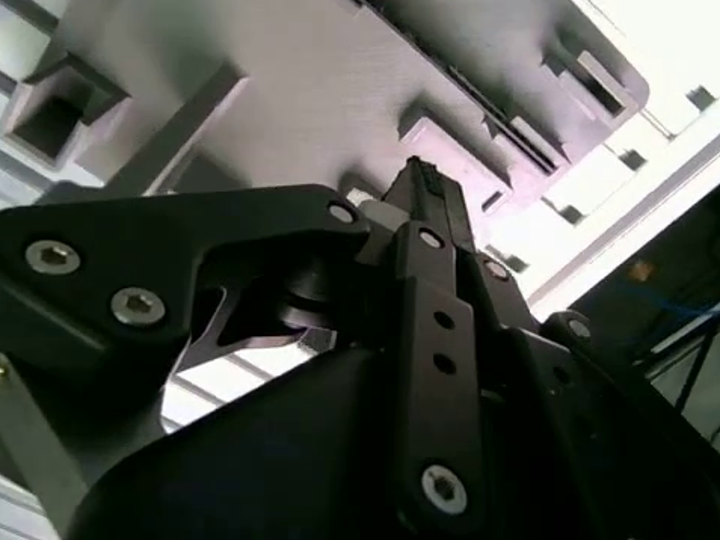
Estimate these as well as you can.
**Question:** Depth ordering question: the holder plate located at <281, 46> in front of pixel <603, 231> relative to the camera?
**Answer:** Yes

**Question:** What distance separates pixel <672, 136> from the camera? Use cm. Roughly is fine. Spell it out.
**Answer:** Twenty-seven centimetres

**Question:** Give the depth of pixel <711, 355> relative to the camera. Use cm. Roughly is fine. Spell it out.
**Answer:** One hundred twenty-five centimetres

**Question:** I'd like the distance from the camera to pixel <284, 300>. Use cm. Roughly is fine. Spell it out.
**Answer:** Eleven centimetres

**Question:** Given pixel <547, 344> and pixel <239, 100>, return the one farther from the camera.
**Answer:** Pixel <239, 100>

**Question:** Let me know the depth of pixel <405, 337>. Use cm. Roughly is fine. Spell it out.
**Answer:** Nine centimetres

